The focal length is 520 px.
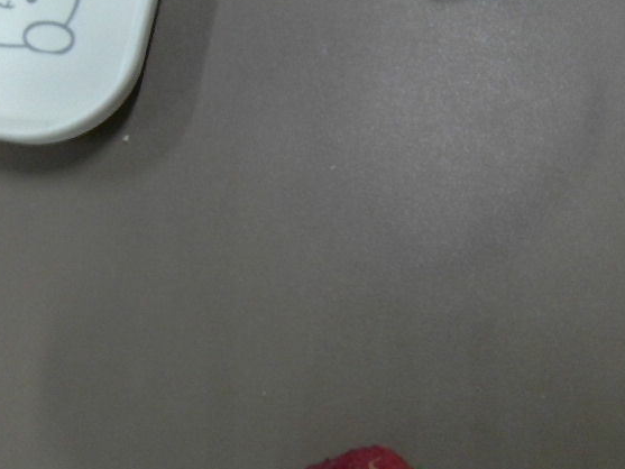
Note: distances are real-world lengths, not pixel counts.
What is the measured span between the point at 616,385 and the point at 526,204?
62 millimetres

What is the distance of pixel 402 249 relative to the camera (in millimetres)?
169

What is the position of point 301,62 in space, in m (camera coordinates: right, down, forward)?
(-0.004, -0.060, 0.182)

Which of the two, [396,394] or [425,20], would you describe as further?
[425,20]

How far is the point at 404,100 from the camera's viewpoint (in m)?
0.18

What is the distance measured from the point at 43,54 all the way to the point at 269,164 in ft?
0.29

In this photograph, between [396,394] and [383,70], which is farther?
[383,70]

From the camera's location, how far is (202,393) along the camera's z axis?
6.37 inches

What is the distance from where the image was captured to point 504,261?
6.60 inches

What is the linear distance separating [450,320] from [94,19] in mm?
161

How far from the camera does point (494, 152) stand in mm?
175

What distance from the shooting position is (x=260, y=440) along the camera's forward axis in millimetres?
159

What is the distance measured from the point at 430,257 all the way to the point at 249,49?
96 millimetres

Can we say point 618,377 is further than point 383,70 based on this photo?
No

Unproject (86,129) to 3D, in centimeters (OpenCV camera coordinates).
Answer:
(-7.5, -3.5, 17.2)

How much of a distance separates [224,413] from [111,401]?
0.04 meters

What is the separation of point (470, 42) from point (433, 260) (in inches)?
3.11

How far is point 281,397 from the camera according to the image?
0.16 meters

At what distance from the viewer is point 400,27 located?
0.18m

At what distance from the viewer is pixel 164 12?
187 mm

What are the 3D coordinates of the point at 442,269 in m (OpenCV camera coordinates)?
(0.042, 0.011, 0.168)
